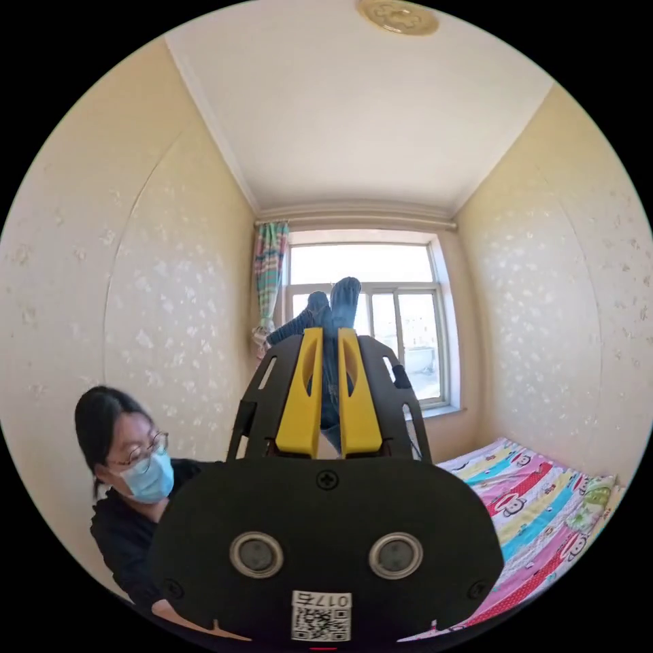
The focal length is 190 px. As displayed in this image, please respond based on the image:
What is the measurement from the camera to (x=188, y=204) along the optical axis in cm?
64.9

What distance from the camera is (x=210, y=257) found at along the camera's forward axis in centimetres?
90.0

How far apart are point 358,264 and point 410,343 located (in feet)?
2.868

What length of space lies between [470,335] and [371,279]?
1.034 metres

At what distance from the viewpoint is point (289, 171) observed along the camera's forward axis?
1.118 meters

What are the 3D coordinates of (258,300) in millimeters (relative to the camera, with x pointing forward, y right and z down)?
(1461, -513, -270)

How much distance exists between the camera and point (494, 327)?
46.55 inches

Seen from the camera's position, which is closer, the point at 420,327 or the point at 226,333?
the point at 226,333

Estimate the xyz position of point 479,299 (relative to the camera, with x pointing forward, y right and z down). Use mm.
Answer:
(1338, 1384, -310)

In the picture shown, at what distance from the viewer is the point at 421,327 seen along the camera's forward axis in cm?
163.2

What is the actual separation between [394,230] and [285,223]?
0.965m

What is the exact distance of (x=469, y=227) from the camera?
4.240 ft

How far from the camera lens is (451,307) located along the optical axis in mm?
1465

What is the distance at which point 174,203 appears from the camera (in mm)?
557

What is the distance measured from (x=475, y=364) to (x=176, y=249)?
2194 mm

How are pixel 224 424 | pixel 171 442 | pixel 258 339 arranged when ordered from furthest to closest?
1. pixel 258 339
2. pixel 224 424
3. pixel 171 442

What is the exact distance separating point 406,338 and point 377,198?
130.2 cm

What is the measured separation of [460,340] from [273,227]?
1.858 meters

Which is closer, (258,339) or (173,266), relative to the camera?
(173,266)

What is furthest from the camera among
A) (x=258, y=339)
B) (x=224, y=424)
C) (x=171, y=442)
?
(x=258, y=339)

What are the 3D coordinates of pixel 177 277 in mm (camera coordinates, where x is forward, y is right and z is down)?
(661, -624, -247)

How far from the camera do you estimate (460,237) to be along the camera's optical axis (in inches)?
57.17
